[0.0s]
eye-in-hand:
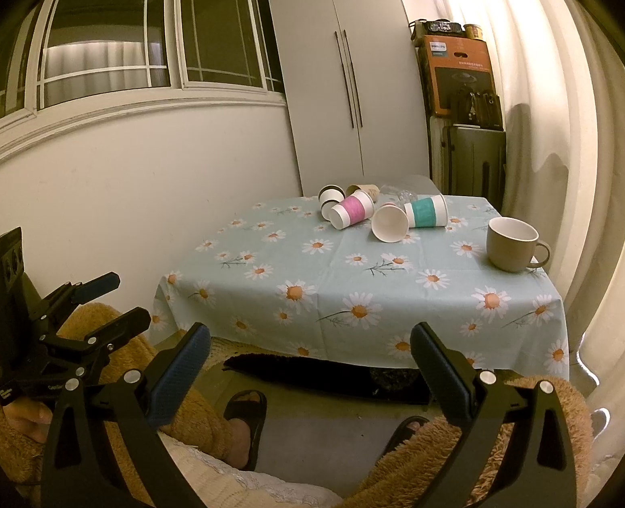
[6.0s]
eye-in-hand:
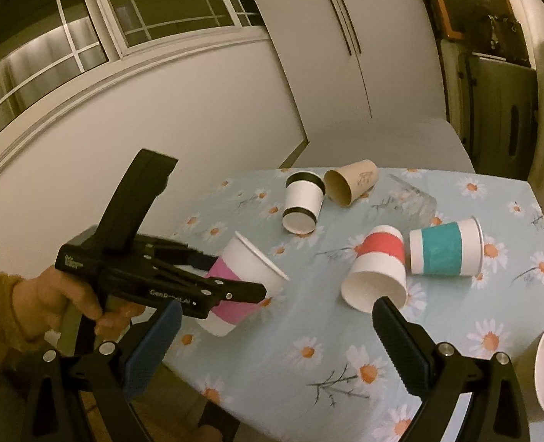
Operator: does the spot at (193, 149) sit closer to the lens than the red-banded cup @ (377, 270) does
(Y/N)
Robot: N.
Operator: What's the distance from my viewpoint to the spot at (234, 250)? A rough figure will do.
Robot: 0.22 m.
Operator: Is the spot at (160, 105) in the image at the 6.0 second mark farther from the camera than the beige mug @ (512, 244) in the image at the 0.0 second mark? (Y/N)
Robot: Y.
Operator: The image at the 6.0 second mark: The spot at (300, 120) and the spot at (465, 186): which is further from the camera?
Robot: The spot at (300, 120).
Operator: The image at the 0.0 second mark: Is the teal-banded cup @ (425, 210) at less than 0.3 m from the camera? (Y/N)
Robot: N.
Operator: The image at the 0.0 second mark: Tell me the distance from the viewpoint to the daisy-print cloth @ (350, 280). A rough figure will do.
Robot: 0.39 m.
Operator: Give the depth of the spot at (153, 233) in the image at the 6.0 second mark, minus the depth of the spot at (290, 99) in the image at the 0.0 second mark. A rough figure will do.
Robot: -0.81 m.
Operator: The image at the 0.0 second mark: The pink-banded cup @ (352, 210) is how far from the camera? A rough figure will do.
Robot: 0.54 m.
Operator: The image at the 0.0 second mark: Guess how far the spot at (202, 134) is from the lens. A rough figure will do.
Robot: 0.95 m.
